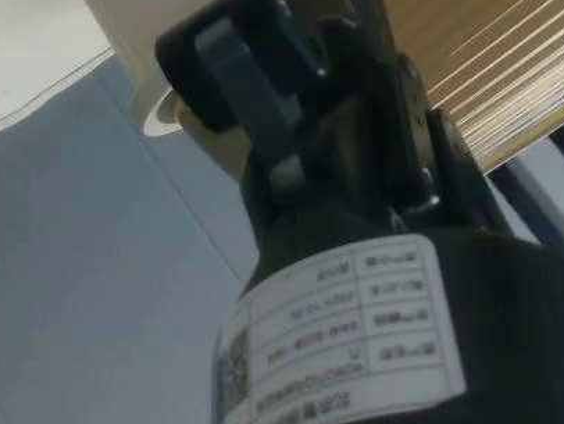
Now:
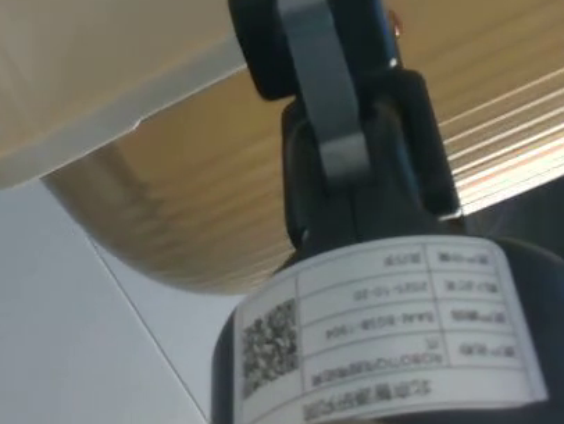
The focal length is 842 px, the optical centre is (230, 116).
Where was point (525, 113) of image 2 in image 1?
out of view
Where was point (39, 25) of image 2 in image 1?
out of view
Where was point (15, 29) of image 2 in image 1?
out of view
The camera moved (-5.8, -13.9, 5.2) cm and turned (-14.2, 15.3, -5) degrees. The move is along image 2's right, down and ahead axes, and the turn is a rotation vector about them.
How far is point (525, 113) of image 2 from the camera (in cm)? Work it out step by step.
Same point in image 1: out of view, so can't triangulate
Depth ≈ 31.7 cm
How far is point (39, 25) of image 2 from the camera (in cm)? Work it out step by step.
Same point in image 1: out of view, so can't triangulate
Depth ≈ 31.1 cm
